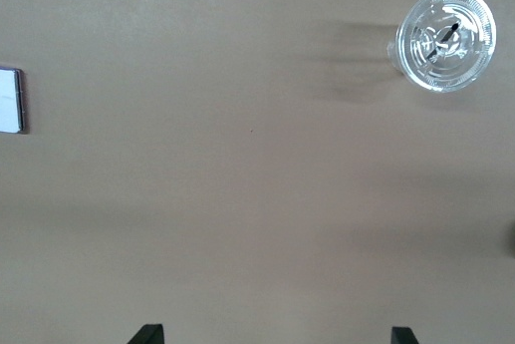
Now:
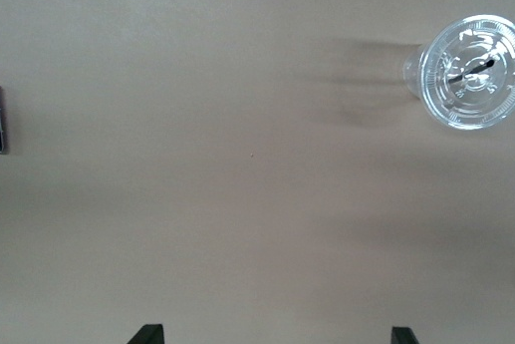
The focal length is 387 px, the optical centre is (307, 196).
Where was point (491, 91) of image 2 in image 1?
[461, 56]
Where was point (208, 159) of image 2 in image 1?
[211, 134]
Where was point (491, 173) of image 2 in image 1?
[472, 144]
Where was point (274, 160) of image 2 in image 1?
[272, 134]
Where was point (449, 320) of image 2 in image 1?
[439, 286]
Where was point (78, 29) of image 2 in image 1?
[92, 16]
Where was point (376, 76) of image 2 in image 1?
[362, 54]
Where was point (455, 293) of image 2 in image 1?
[444, 259]
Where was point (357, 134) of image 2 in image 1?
[347, 108]
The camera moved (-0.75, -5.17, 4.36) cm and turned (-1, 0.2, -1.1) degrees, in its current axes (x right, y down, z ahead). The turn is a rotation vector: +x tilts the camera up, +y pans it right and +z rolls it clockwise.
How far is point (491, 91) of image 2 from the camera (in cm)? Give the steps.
Same point in image 1: (461, 56)
Lens distortion: small
Without the rotation = (461, 56) rotated by (1, -0.2, 1.1) degrees = (463, 52)
Parallax in y = 52 - 91 = -39 px
Pixels from centre = 52 - 196 = -144 px
Depth = (focal length * move down - pixels from centre * move ahead) / parallax = (387 * (-5.17) - (-144) * 4.36) / (-39) = (-2000.79 - (-627.84)) / (-39) = -1372.95 / (-39) = 35.2 cm
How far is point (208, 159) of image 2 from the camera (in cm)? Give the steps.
Same point in image 1: (211, 134)
Lens distortion: small
Without the rotation = (211, 134) rotated by (1, -0.2, 1.1) degrees = (211, 125)
Parallax in y = 125 - 159 = -34 px
Pixels from centre = 125 - 196 = -71 px
Depth = (focal length * move down - pixels from centre * move ahead) / parallax = (387 * (-5.17) - (-71) * 4.36) / (-34) = (-2000.79 - (-309.56)) / (-34) = -1691.23 / (-34) = 49.7 cm
